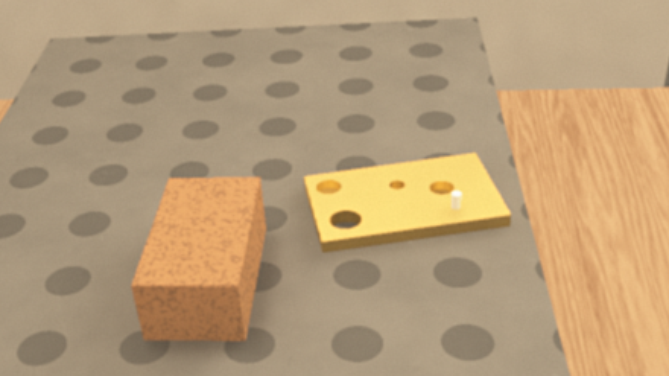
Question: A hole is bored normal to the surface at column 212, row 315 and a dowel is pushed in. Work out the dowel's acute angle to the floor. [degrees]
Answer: 0

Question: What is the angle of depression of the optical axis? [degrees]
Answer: 34

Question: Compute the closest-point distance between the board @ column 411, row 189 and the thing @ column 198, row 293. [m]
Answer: 0.031

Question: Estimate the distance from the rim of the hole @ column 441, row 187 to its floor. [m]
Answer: 0.007

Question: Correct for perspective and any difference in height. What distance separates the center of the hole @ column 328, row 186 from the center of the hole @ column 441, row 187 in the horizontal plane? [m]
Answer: 0.072

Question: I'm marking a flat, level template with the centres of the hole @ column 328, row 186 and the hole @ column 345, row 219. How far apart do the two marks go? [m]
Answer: 0.038

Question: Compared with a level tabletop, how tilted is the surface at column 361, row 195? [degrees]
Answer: 0

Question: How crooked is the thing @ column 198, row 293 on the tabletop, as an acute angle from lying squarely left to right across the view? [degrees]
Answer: 87

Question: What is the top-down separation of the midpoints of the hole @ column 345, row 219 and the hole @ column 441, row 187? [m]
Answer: 0.068

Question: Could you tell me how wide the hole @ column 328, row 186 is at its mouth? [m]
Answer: 0.017

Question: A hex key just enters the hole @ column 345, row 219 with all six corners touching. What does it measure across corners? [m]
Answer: 0.020

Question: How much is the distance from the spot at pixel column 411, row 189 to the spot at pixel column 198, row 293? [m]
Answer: 0.174

